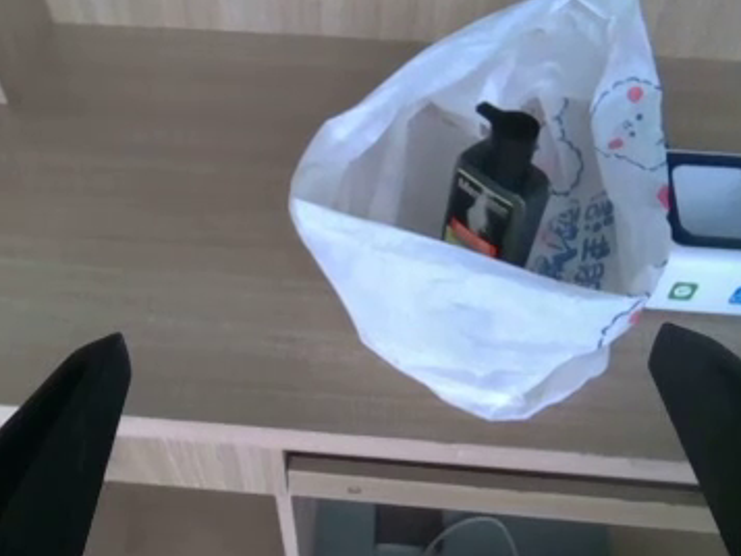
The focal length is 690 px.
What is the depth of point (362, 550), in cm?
114.4
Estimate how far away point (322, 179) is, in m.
0.475
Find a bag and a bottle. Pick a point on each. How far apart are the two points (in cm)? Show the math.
Bag: pixel (497, 328), depth ≈ 42.3 cm
Bottle: pixel (501, 185), depth ≈ 45.3 cm
Difference in the image plane ≈ 9.8 cm
Depth difference = 45.3 − 42.3 = 3.0 cm
Straight-line distance = √(difference in the image plane² + depth difference²) = √(9.8² + 3.0²) = 10.2 cm
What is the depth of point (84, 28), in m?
0.729
